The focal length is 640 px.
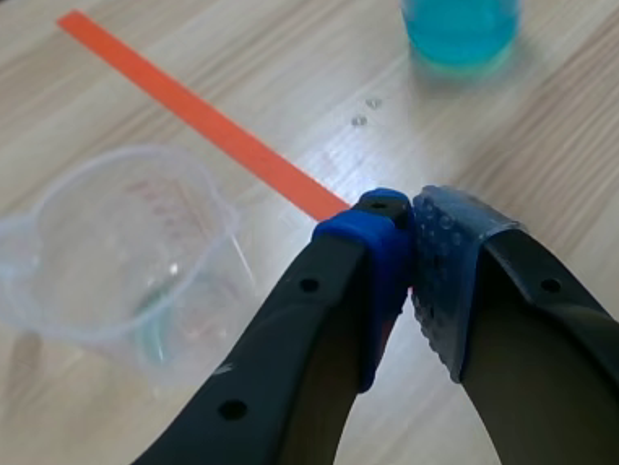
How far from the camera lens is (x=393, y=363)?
0.31 meters

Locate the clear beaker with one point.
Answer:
(122,260)

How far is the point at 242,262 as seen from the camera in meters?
0.35

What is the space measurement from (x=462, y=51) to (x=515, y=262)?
34.9cm

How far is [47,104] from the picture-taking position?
455 millimetres

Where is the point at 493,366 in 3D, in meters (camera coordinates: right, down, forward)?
(0.024, 0.017, 0.083)

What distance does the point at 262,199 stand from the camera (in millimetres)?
381

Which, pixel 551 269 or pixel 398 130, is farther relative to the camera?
pixel 398 130

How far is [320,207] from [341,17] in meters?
0.17

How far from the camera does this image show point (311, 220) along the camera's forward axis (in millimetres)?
368

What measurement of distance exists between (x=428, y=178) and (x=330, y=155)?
62mm

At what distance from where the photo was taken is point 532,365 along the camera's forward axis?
72mm

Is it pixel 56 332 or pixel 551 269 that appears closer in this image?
pixel 551 269

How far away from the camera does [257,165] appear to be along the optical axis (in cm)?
39.6

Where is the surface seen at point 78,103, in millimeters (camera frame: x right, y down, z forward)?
(-160, -91, 452)

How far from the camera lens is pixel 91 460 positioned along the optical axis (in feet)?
1.03

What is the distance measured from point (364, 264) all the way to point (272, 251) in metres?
0.28
